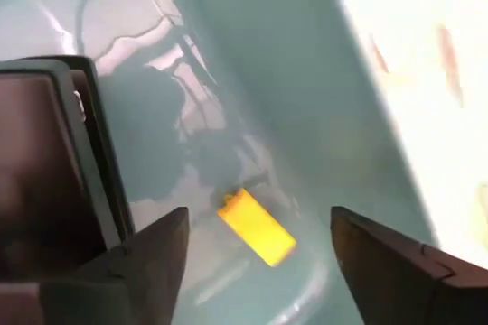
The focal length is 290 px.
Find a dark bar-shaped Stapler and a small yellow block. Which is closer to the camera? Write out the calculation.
Dark bar-shaped Stapler: at (21, 162), depth: about 7.2 cm
Small yellow block: at (256, 225), depth: about 14.7 cm
Comparison: 7.2 < 14.7
Closer to the camera: dark bar-shaped Stapler
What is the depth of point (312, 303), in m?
0.185
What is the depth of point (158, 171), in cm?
13.8
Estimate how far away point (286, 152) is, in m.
0.156
